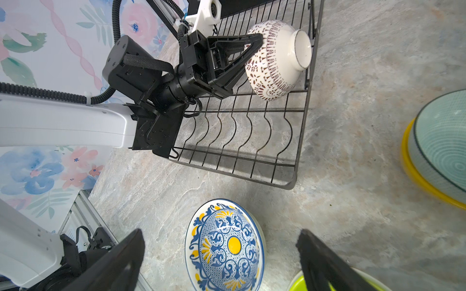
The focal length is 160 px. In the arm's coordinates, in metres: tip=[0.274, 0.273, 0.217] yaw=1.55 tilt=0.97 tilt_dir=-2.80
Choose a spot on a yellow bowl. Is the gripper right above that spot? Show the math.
Yellow bowl: pixel (413, 176)
Going straight down, the gripper lands at: (283, 229)
Offset right in the image ≈ 0.150 m
Offset up in the image ≈ 0.052 m
Image right, in the arm's axes = (cos(yaw), sin(yaw)) = (cos(1.55), sin(1.55)) = (0.021, 1.000)
Image up, in the arm's axes = (-sin(yaw), cos(yaw)) = (-1.000, 0.021)
Move = offset right × image right + offset up × image up = 0.150 × (0.021, 1.000) + 0.052 × (-1.000, 0.021) = (-0.049, 0.151) m
New position = tip + move = (0.274, 0.273) + (-0.049, 0.151) = (0.225, 0.424) m
Distance to move = √((-0.049)² + 0.151²) = 0.159 m
Lined up (within 0.02 m)? 0.159 ≥ 0.02, so no
